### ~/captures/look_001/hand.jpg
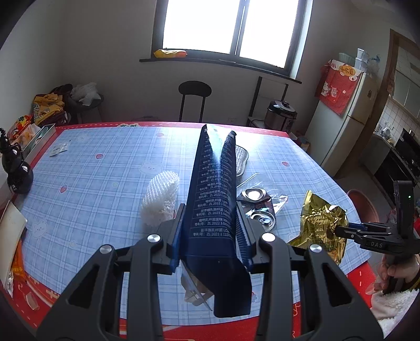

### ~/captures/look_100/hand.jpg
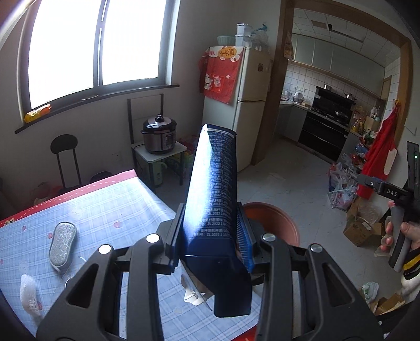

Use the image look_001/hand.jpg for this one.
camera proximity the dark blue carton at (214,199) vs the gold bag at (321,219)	the dark blue carton
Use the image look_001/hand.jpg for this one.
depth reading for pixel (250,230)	83 millimeters
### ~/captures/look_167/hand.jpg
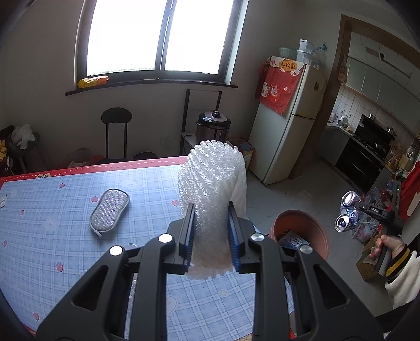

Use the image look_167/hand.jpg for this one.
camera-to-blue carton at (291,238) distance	544 millimeters
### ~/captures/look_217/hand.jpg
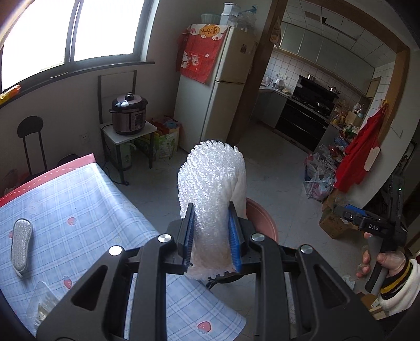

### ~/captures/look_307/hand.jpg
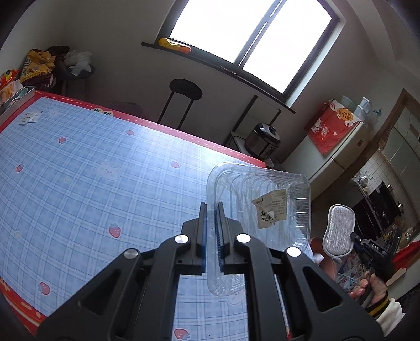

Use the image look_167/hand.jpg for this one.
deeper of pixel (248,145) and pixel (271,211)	pixel (248,145)
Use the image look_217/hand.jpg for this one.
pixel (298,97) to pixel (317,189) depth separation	1020 millimeters
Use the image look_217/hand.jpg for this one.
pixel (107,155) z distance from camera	1319 millimeters
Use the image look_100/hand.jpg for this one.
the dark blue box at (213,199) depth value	99 millimeters
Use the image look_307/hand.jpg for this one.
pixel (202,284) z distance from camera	257 millimeters
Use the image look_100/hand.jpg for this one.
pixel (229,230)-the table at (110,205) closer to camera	pixel (229,230)
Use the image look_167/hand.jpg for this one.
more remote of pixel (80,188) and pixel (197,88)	pixel (197,88)
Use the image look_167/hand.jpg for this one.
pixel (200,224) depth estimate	109 millimeters
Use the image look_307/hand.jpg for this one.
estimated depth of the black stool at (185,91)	1018 millimeters
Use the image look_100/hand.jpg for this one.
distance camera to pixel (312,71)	2432 millimeters
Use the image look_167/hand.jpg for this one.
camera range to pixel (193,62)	1299 millimeters
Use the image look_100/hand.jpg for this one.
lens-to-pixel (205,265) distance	76 millimeters
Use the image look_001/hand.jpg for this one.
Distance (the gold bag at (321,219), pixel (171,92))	1327 millimeters
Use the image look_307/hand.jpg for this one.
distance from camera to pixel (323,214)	2266 millimeters
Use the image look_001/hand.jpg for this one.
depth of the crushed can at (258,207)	341 millimeters
